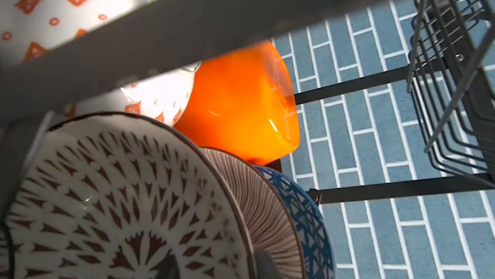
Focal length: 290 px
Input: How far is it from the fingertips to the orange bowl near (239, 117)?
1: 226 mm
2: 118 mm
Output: 2
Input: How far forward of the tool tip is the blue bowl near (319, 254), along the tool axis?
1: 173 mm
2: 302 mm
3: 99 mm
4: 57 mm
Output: 4
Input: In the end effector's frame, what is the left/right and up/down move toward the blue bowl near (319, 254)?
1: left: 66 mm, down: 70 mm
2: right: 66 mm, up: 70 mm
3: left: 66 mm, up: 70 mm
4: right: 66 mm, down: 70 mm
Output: 4
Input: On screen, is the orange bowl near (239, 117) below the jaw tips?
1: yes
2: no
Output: 2
